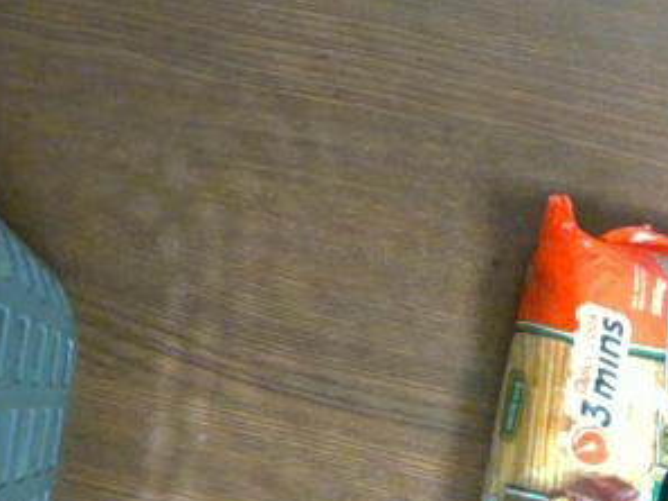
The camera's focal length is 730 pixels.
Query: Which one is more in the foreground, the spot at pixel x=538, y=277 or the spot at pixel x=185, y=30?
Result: the spot at pixel x=538, y=277
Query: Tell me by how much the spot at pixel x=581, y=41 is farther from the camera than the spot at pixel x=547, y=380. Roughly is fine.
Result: Estimated 8 cm.
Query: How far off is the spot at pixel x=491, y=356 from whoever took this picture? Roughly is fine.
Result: 38 cm, roughly.
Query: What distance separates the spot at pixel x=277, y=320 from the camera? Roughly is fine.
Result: Approximately 38 cm.
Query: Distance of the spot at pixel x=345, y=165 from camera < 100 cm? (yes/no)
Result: Yes
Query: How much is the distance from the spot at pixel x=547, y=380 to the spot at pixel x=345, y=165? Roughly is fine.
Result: Roughly 15 cm in a straight line.
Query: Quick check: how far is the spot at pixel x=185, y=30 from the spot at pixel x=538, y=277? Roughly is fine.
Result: Best guess: 24 cm.
